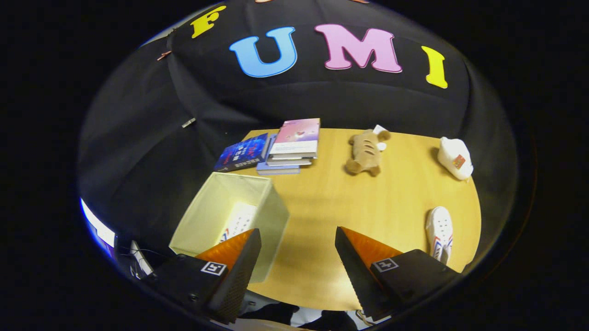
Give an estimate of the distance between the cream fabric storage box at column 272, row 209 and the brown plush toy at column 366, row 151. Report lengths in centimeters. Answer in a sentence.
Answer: As the crow flies, the cream fabric storage box at column 272, row 209 to the brown plush toy at column 366, row 151 is 35.9cm.
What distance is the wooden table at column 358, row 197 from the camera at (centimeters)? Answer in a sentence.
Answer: The camera sees the wooden table at column 358, row 197 at a depth of 42.1cm.
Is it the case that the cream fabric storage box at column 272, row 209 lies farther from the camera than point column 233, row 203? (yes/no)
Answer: No
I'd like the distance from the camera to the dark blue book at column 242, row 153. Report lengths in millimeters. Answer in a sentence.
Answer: The distance from the camera to the dark blue book at column 242, row 153 is 606mm.
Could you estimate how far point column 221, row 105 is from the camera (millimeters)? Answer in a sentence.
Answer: The depth of point column 221, row 105 is 785mm.
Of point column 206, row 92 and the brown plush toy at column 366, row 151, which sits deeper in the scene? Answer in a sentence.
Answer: Comparing the brown plush toy at column 366, row 151 and point column 206, row 92, the more distant object is point column 206, row 92.
